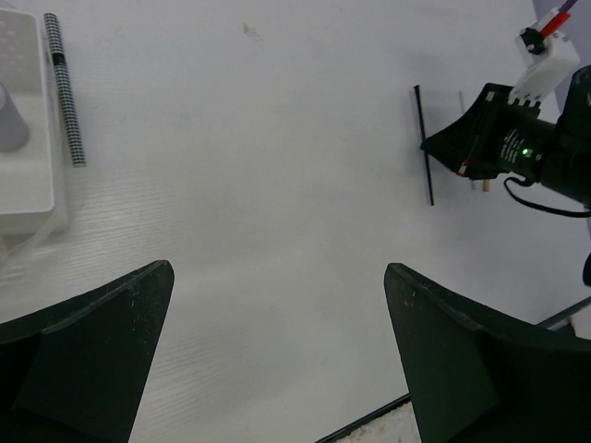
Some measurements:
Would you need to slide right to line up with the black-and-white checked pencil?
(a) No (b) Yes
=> (a) No
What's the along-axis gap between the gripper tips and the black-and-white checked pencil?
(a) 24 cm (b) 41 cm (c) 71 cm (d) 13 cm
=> (a) 24 cm
